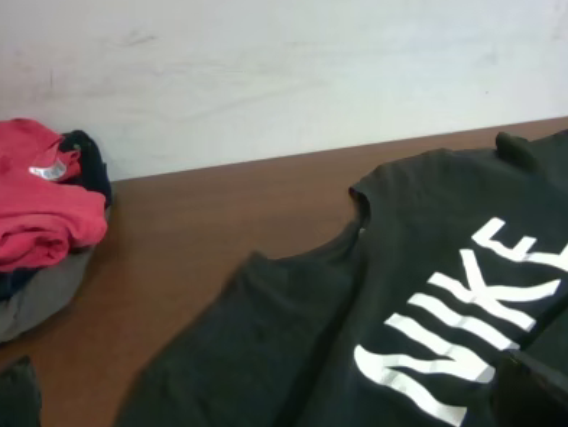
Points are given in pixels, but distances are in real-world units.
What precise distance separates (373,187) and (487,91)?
262mm

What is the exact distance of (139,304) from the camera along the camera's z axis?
391 millimetres

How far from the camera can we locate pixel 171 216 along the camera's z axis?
1.711 ft

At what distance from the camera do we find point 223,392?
1.004ft

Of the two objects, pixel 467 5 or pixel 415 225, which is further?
pixel 467 5

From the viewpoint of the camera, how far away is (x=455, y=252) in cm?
42.2

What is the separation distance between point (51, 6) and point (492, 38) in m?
0.546

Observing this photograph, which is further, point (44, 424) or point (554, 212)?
point (554, 212)

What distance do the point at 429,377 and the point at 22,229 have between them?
330 millimetres

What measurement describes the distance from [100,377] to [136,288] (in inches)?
3.85

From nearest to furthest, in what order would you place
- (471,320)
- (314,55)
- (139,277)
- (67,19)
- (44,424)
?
(44,424), (471,320), (139,277), (67,19), (314,55)

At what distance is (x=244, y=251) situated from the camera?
0.451m

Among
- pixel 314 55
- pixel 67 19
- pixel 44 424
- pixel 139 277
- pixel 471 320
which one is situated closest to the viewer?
pixel 44 424

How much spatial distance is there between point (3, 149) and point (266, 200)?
28.7cm

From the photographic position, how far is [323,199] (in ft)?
1.743

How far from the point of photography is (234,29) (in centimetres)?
55.7

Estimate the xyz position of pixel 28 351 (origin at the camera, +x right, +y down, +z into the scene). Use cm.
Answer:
(-19.6, 10.5, 35.1)

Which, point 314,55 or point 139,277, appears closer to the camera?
point 139,277

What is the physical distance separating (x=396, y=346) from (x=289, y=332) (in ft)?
0.254

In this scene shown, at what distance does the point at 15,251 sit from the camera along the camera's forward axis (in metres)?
0.368

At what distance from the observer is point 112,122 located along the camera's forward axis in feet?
1.900

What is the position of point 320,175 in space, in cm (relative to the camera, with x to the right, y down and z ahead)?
(4.4, -4.7, 58.5)

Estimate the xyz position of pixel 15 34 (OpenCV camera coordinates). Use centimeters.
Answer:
(-30.2, -20.2, 51.3)
